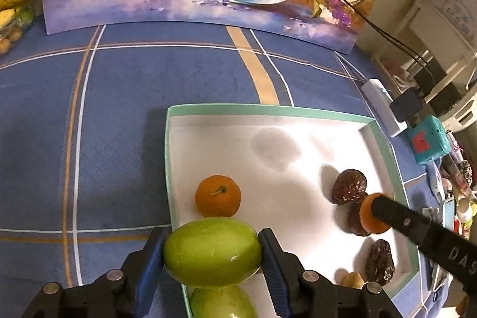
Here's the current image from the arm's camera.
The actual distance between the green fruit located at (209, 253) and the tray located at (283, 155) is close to 15.9 cm.
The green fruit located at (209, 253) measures 4.6 cm across.
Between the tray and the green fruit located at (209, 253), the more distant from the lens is the tray.
